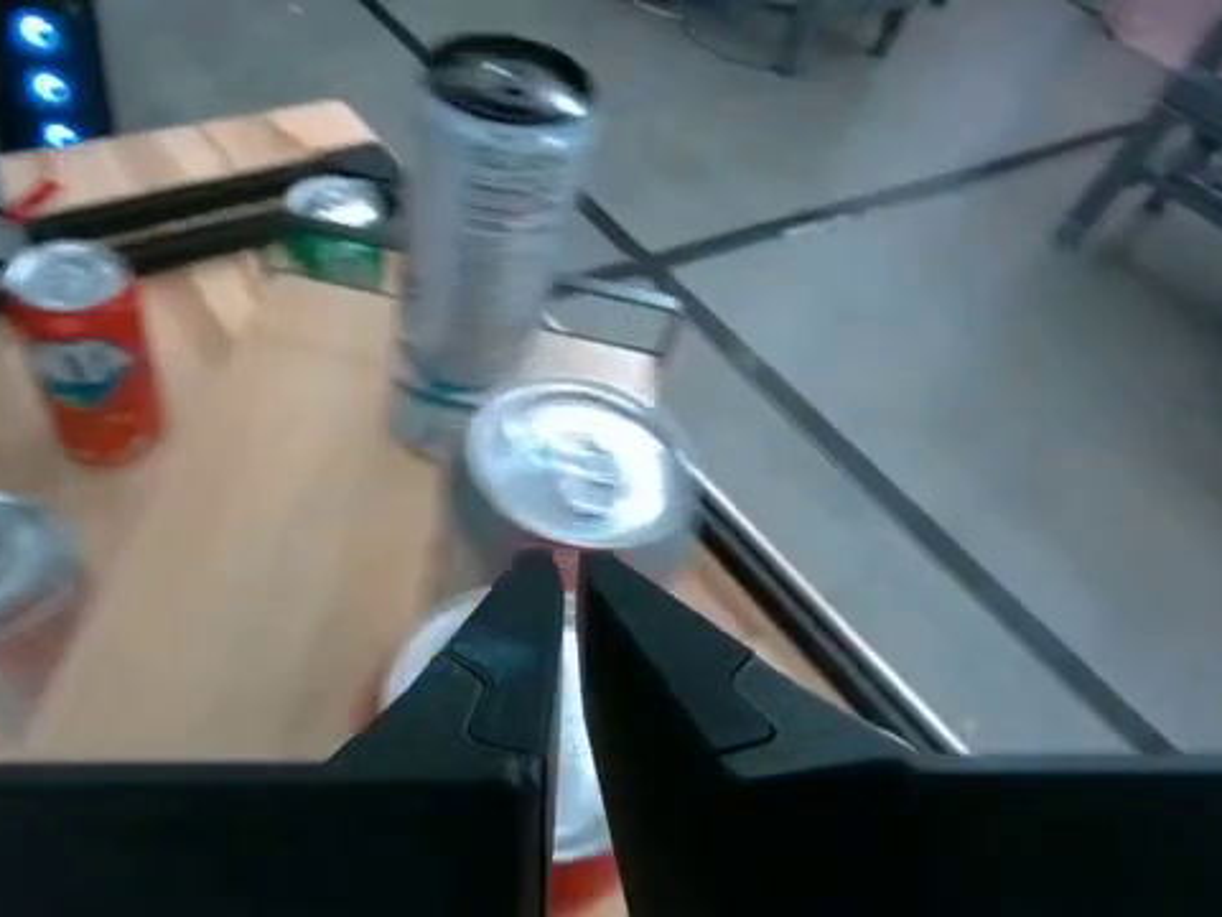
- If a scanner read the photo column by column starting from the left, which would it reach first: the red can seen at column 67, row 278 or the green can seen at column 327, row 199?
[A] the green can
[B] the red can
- B
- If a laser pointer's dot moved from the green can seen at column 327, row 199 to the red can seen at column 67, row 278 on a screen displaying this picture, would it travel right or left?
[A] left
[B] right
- A
